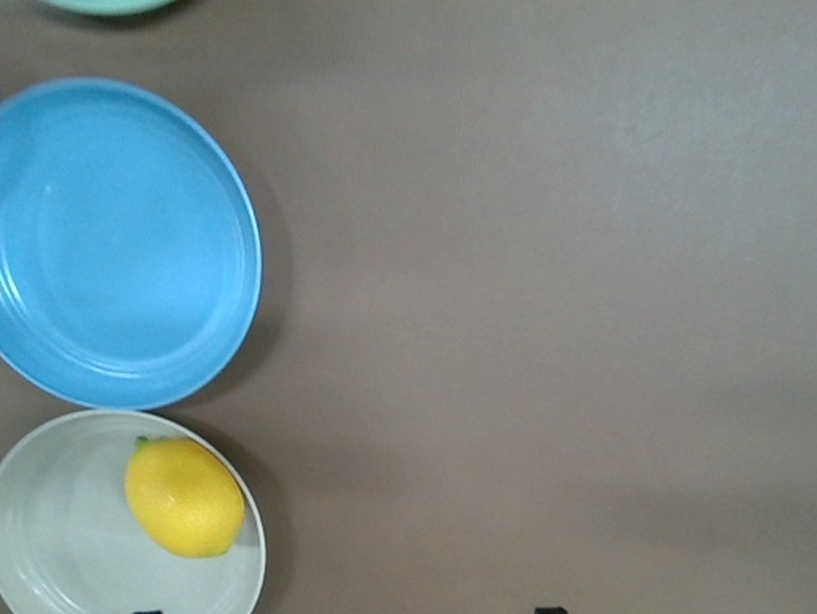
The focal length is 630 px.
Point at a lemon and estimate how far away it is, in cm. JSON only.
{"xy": [186, 500], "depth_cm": 37.7}
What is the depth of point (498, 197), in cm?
37.4
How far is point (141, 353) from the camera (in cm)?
40.4
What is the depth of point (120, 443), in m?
0.42
